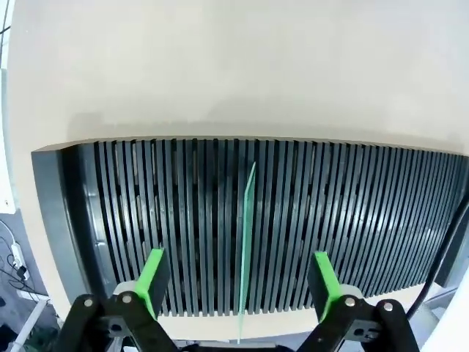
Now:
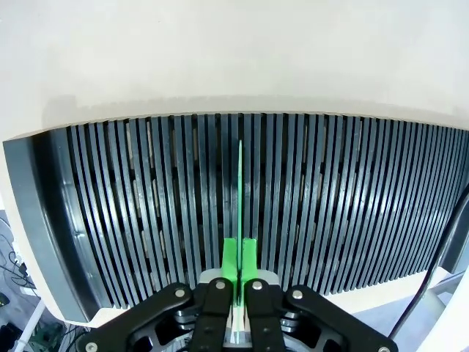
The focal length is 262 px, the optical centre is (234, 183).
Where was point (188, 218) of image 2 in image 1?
[205, 232]
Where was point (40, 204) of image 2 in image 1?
[65, 213]
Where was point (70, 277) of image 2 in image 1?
[89, 283]
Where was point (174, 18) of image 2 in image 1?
[198, 47]
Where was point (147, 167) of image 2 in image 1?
[170, 184]
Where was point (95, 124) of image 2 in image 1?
[123, 142]
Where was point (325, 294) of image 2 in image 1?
hidden
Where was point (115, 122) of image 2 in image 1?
[142, 141]
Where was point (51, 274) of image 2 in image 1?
[70, 279]
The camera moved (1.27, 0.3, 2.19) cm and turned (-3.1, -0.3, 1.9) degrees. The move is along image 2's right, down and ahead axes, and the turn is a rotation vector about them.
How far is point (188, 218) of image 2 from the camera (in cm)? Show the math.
Match in image 1: (205, 232)
Lens distortion: small
With the camera's turn undone = (205, 232) rotated by (3.1, 0.3, -1.9) degrees = (208, 218)
Parallax in x = 208 - 188 = 20 px
Pixels from centre = 208 - 234 = -26 px
Depth = (focal length × move right - pixels from centre × move ahead) / parallax = (262 × 1.27 - (-26) × 2.19) / 20 = (332.74 - (-56.94)) / 20 = 389.68 / 20 = 19.5 cm
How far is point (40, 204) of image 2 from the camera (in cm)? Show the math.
Match in image 1: (65, 213)
Lens distortion: too large to triangulate
Depth by eye ≈ 15.7 cm
